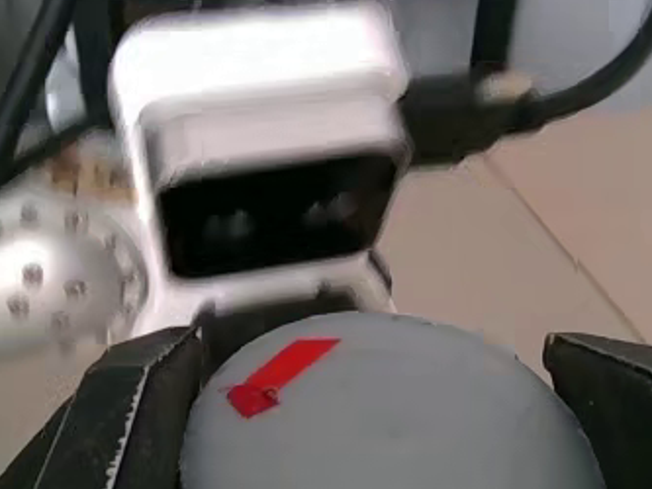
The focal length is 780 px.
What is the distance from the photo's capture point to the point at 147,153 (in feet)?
0.426

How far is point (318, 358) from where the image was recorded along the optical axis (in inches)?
3.82

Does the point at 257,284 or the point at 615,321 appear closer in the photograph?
the point at 257,284

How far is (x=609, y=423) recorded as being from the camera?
83mm

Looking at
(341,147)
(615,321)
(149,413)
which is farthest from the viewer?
(615,321)

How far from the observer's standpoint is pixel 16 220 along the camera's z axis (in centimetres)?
22.3

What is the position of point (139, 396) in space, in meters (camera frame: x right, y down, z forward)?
(-0.018, 0.015, 0.076)

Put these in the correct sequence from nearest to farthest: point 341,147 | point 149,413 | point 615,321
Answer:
point 149,413 < point 341,147 < point 615,321

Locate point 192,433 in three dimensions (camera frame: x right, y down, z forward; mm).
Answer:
(-15, 21, 85)

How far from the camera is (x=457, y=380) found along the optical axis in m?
0.094

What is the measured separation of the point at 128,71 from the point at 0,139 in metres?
0.053

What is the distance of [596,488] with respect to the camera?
0.080m

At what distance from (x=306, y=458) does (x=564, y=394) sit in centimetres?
3.4

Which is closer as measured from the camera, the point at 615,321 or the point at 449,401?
the point at 449,401

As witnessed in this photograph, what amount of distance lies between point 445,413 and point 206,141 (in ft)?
0.202

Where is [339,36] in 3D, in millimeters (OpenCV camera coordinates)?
(2, -37, 138)

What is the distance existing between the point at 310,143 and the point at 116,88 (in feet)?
0.117

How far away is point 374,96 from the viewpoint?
135 mm

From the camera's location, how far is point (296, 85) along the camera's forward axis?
0.131m

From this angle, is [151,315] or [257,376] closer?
[257,376]

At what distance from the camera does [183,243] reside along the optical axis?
5.68 inches

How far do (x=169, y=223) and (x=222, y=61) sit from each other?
0.030m

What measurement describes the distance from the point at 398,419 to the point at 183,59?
0.074m
